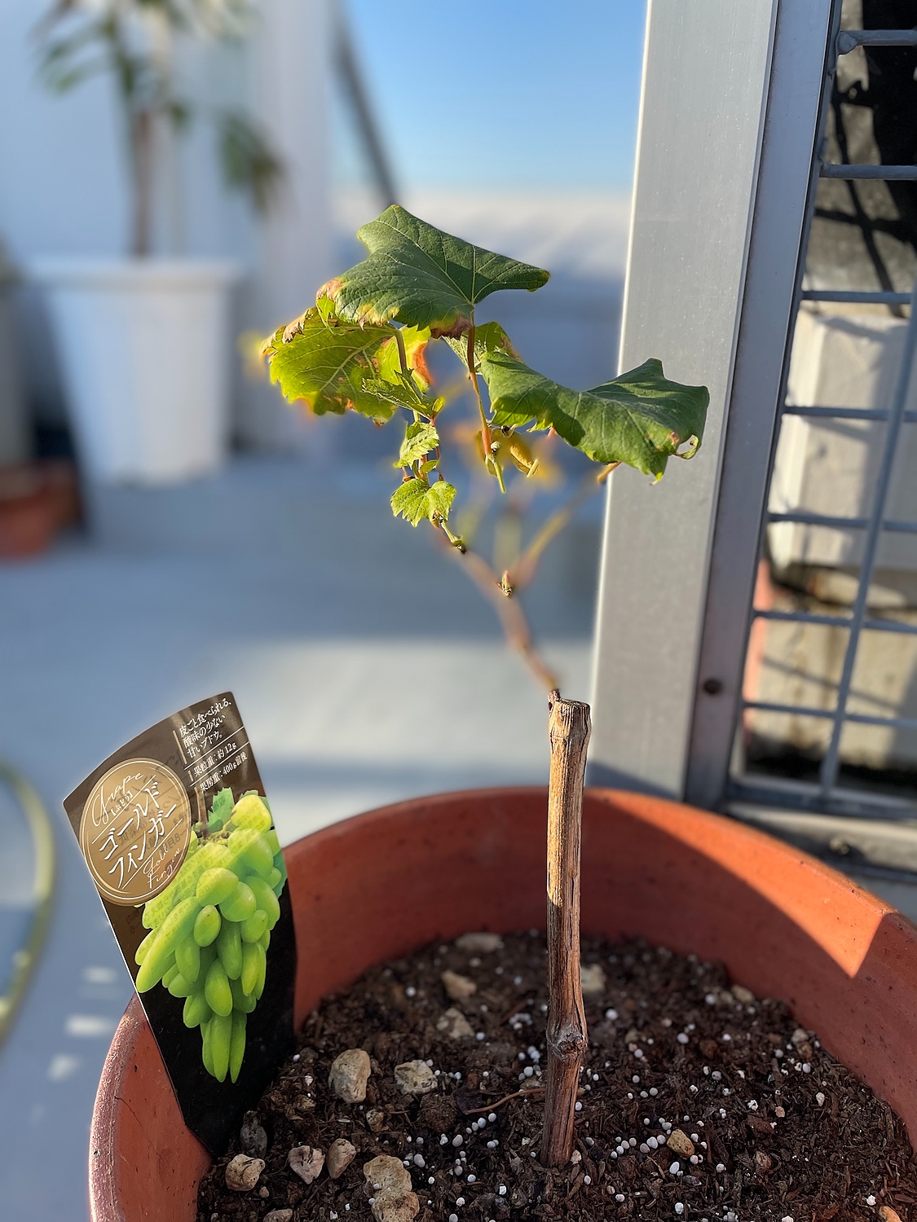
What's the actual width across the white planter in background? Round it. I'd say 27cm.
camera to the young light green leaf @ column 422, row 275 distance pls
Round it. It's about 48cm away.
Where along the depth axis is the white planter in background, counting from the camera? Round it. 151cm, roughly.
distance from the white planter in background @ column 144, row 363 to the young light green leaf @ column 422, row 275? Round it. It comes to 110cm.
